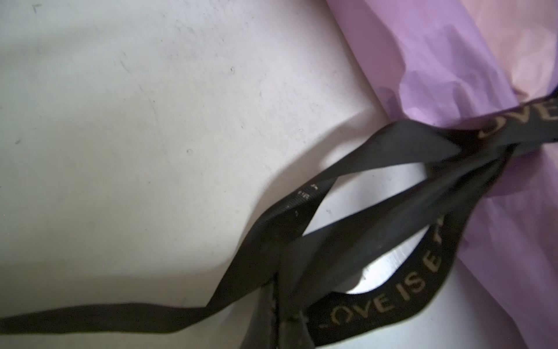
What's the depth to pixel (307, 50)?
12.3 cm.

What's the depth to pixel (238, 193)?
10.3 cm.

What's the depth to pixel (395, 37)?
8.7 cm.

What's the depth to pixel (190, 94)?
10.8 cm.

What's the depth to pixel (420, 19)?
8.5 cm.

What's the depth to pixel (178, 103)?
10.6 cm.

